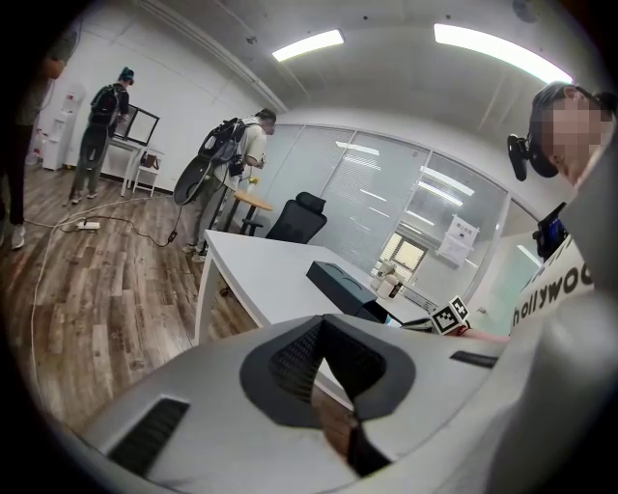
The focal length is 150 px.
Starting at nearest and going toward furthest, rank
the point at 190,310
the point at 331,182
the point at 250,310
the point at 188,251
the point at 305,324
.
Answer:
the point at 305,324 < the point at 250,310 < the point at 190,310 < the point at 188,251 < the point at 331,182

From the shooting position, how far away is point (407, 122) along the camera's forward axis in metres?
1.474

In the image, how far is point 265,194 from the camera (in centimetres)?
256.1

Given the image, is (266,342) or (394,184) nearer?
(266,342)

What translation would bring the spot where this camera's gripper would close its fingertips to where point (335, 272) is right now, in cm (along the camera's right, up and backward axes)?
(6.6, -5.8, -42.4)

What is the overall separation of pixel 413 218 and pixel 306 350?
181.6 centimetres

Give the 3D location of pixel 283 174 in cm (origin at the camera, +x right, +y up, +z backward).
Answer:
(-57.1, 122.0, -240.0)

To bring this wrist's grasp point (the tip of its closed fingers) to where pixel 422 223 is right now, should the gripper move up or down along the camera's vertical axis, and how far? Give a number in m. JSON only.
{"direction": "up", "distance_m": 0.274}

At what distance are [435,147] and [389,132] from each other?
655 mm

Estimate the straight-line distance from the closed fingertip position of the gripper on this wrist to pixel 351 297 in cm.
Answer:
34.0

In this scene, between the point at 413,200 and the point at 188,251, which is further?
the point at 413,200

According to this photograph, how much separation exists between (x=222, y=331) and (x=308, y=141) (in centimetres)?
282.1

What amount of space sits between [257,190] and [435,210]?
2914mm

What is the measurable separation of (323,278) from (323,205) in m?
1.092

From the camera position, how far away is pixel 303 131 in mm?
2310

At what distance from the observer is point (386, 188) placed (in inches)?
63.60

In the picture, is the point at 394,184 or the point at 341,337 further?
the point at 394,184

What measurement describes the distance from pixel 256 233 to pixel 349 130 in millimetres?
2343

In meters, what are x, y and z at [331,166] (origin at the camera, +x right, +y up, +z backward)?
(0.233, 1.122, -1.978)

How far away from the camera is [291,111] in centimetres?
253.3

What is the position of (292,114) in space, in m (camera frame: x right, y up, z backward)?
(-0.509, 2.773, -2.504)

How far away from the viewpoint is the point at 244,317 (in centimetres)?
101.2

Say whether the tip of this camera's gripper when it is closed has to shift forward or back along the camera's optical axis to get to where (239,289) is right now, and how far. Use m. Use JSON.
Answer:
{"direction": "forward", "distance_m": 0.198}

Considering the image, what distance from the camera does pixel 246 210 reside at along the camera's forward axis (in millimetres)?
2700

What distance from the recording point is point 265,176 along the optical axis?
2.625m

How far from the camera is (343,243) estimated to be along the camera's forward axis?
1.808 metres

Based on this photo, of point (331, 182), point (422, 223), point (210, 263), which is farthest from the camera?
point (331, 182)
